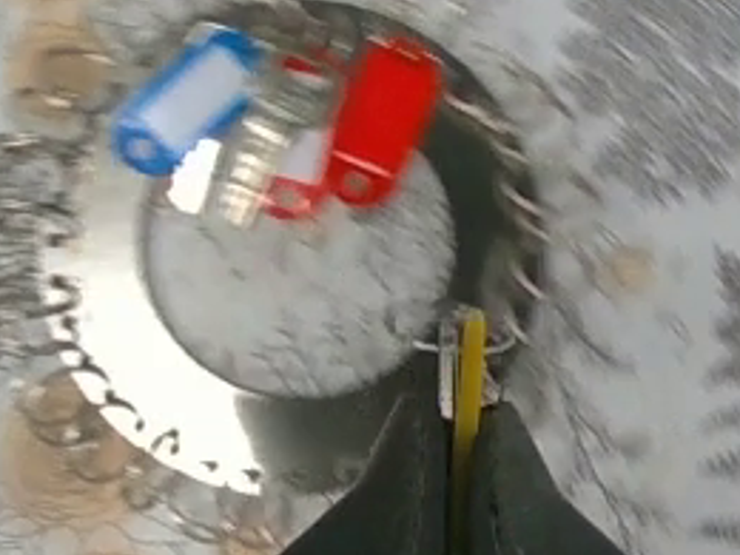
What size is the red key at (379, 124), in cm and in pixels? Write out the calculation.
Actual size ≈ 4.9 cm
Edges: (345, 203), (415, 44)
Size in the image = √((415 − 345)² + (203 − 44)²) = 174 px
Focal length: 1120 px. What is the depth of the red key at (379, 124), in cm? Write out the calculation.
Depth = focal length × actual size / size in the image = 1120 × 4.9 / 174 = 31.5 cm
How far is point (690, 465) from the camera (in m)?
0.324
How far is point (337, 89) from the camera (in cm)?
31.5
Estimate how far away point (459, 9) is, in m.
0.325
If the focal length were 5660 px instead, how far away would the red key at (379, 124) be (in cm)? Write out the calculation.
Depth = focal length × actual size / size in the image = 5660 × 4.9 / 174 = 159.4 cm
